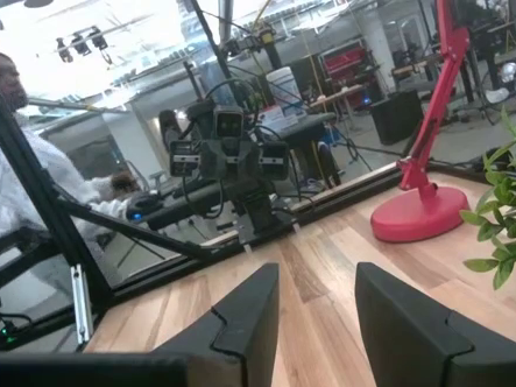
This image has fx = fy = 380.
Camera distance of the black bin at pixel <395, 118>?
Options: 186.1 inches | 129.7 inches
186.1 inches
